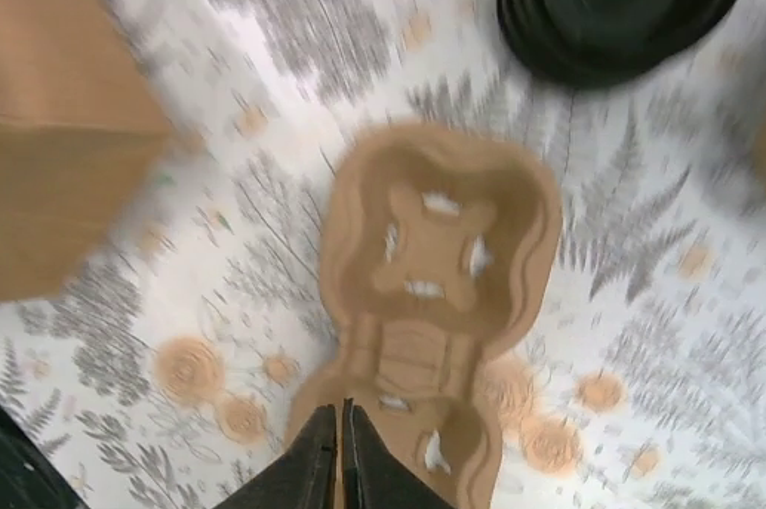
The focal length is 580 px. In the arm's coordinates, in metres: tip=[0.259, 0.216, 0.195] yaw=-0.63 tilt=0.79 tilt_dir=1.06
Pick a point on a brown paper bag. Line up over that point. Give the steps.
Brown paper bag: at (20, 127)
Where the gripper would land: (374, 358)
Offset right in the image: about -0.100 m
Offset up in the image: about 0.082 m
Image right, in the arm's axes = (cos(yaw), sin(yaw)) = (cos(-0.63), sin(-0.63)) = (0.808, -0.589)
Image up, in the arm's axes = (-sin(yaw), cos(yaw)) = (0.589, 0.808)
Move = offset right * image right + offset up * image up = -0.100 * (0.808, -0.589) + 0.082 * (0.589, 0.808) = (-0.033, 0.125) m
New position = tip + move = (0.259, 0.216) + (-0.033, 0.125) = (0.226, 0.341) m
Length of the move = sqrt((-0.033)^2 + 0.125^2) = 0.129 m
Lined up before the move (within 0.02 m)? 0.129 >= 0.02, so no
